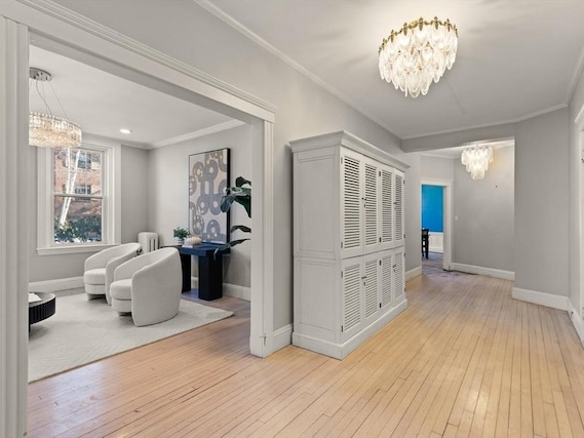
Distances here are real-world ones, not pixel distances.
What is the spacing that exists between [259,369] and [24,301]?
1693mm

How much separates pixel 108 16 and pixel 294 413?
2622 mm

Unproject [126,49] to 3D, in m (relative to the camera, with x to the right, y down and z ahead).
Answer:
(-0.97, -0.99, 1.78)

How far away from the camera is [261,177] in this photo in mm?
2748

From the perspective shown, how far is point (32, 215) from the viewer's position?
488 cm

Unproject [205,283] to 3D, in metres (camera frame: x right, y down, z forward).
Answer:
(-1.32, 0.99, 4.64)

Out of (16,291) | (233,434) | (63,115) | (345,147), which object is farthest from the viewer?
(63,115)

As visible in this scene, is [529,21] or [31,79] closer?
[529,21]

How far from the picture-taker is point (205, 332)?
333 cm

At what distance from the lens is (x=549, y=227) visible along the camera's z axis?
436cm

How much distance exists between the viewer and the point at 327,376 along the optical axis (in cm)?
240

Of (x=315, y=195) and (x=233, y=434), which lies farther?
(x=315, y=195)

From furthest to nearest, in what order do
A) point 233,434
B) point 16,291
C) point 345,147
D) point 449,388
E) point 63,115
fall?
point 63,115, point 345,147, point 449,388, point 233,434, point 16,291

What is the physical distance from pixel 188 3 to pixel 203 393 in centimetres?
279

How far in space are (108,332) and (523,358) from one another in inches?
161

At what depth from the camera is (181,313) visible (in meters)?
3.95

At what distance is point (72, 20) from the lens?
1.56 metres

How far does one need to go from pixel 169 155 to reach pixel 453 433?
5.97 metres

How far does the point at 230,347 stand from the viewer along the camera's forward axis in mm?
2961

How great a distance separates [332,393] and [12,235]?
2.11 m

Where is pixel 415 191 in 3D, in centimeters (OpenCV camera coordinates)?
(261, -59, 641)

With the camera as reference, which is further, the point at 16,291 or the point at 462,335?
the point at 462,335

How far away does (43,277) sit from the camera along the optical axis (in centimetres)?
496
